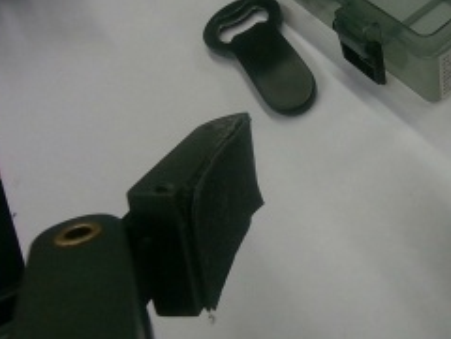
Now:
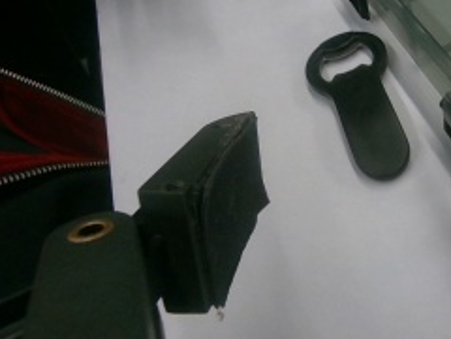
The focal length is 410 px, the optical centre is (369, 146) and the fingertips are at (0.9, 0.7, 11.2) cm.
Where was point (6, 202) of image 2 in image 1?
out of view
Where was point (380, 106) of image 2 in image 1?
[281, 50]
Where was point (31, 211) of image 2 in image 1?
out of view
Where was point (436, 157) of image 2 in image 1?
[342, 84]
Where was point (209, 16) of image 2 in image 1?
[92, 14]
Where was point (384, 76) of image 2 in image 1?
[281, 28]
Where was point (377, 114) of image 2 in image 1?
[280, 58]
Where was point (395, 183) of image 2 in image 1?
[308, 113]
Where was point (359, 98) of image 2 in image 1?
[260, 48]
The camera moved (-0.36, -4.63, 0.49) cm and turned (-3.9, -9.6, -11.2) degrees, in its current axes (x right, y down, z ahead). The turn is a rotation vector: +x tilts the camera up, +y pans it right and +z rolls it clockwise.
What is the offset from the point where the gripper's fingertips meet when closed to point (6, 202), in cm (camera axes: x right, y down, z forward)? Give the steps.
Same point in image 1: out of view, so can't triangulate
Depth ≈ 21.4 cm
Right of the camera ≈ -19.2 cm
Down from the camera ≈ 2.9 cm
From the fingertips = (right, down, depth) - fingertips = (-19.2, 2.9, 21.4) - (0.9, 0.7, 11.2) = (-20.1, 2.2, 10.2) cm
If I closed now, would that point be between the fingertips? no
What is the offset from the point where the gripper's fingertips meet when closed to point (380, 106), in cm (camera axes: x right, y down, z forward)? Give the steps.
Same point in image 1: (281, 50)
Lens distortion: small
Without the rotation = (281, 50) rotated by (3.9, 9.6, 11.2) degrees = (373, 13)
Disparity in y = 13 - 106 = -93 px
Pixels from centre = 13 - 146 = -133 px
Depth = (focal length × move down - pixels from centre × move ahead) / disparity = (410 × (-4.63) - (-133) × 0.49) / (-93) = (-1898.3 - (-65.17)) / (-93) = -1833.13 / (-93) = 19.7 cm
Right of the camera = (x - centre x) × depth / focal length = (380 - 369) × 19.7 / 410 = 0.5 cm
Down from the camera = (y - centre y) × depth / focal length = (106 - 146) × 19.7 / 410 = -1.9 cm
From the fingertips = (right, down, depth) - fingertips = (0.5, -1.9, 19.7) - (0.9, 0.7, 11.2) = (-0.4, -2.6, 8.5) cm
If I closed now, would that point be between the fingertips? no
